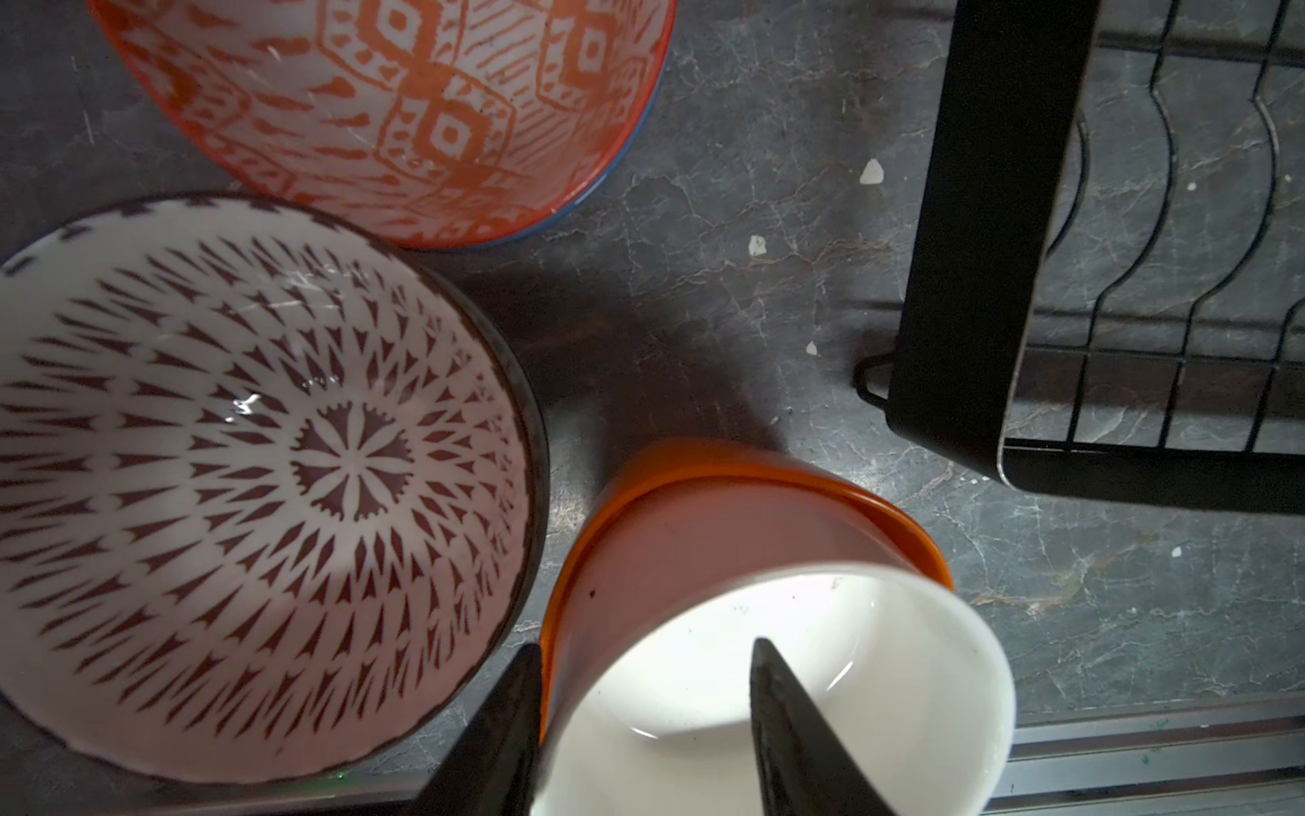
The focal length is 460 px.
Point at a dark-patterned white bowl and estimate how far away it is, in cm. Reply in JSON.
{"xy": [274, 454], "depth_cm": 13.2}
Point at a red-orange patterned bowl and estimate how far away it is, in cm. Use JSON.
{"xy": [442, 120], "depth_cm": 13.6}
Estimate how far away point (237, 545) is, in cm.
12.7
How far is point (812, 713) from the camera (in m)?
0.073
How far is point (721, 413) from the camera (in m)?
0.186
